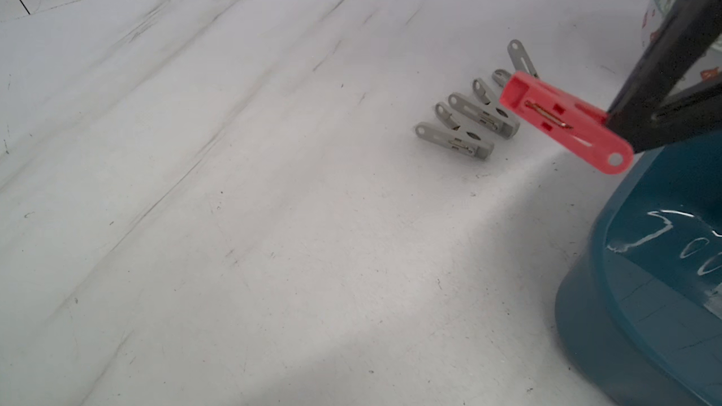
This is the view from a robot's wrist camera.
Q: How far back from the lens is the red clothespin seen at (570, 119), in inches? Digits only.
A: 4.6
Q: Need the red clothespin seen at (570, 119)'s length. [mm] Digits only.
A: 44
